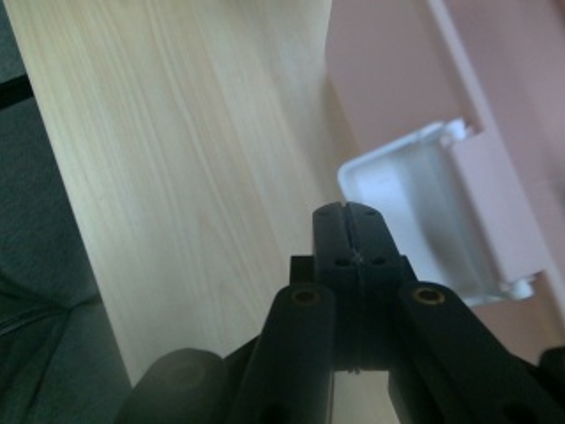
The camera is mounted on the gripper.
[request] Is the surface at x=57, y=32 farther from the camera than the surface at x=334, y=264, or is it the other way around?
[reply] surface at x=57, y=32
[request] Is the surface at x=329, y=341 farther from the camera than the surface at x=128, y=52, or is it the other way around?
[reply] surface at x=128, y=52
[request] Is the surface at x=34, y=158 farther from the camera than the surface at x=348, y=391, or is it the other way around?
[reply] surface at x=34, y=158
[request] how far away is the surface at x=161, y=147 from the camera in this shot
(in millimeters) Just the number.
[reply] 232
[request] What's the 3D distance the surface at x=34, y=158 to the surface at x=161, y=147 in millimeters? Just the number.
[reply] 149
